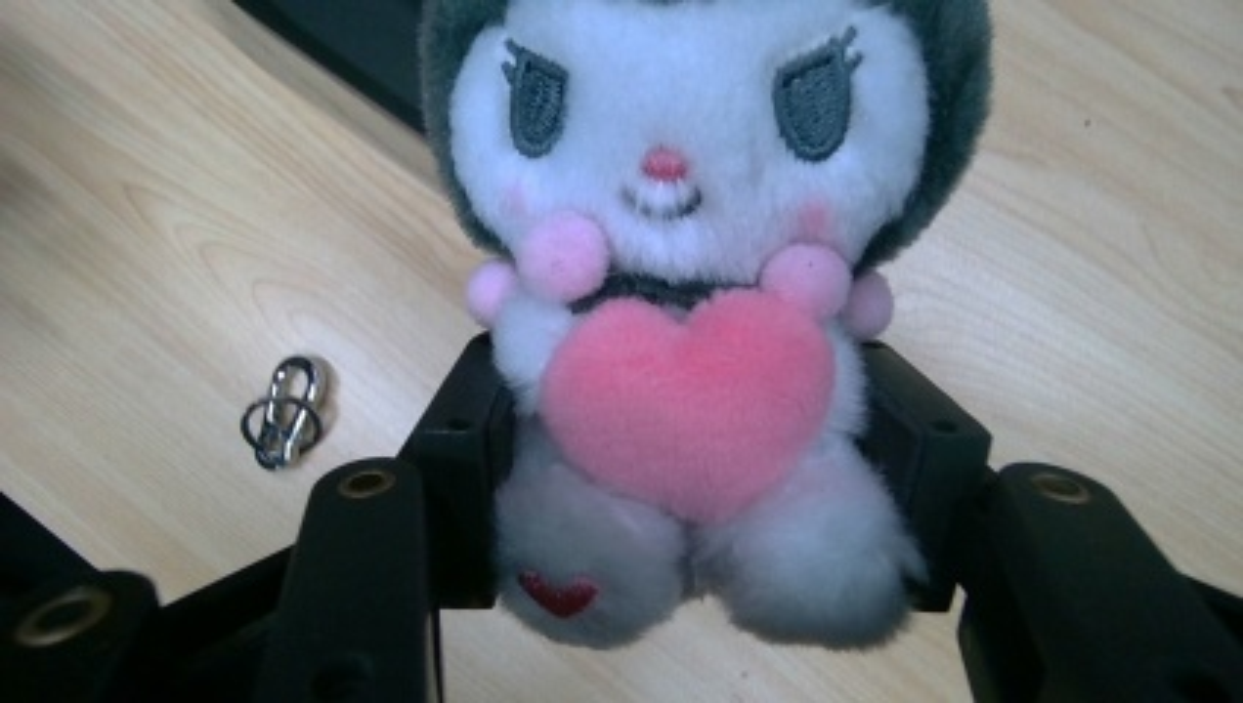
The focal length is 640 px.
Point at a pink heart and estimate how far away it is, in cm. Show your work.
Position in the image: (684, 405)
Edges: (566, 338), (810, 441)
Size in pixels = √((810 − 566)² + (441 − 338)²) = 265 px
Physical size ≈ 2.5 cm
Depth = focal length × physical size ÷ size in pixels = 640 × 2.5 ÷ 265 = 6.0 cm
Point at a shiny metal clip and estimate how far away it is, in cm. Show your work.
Position in the image: (291, 429)
Edges: (258, 458), (321, 370)
Size in pixels = √((321 − 258)² + (458 − 370)²) = 108 px
Physical size ≈ 4.4 cm
Depth = focal length × physical size ÷ size in pixels = 640 × 4.4 ÷ 108 = 26.1 cm
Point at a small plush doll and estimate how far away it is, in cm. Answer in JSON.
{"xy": [702, 150], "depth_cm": 6.0}
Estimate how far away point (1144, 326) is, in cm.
24.3
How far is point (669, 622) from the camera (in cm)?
25.0
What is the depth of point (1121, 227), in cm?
24.6
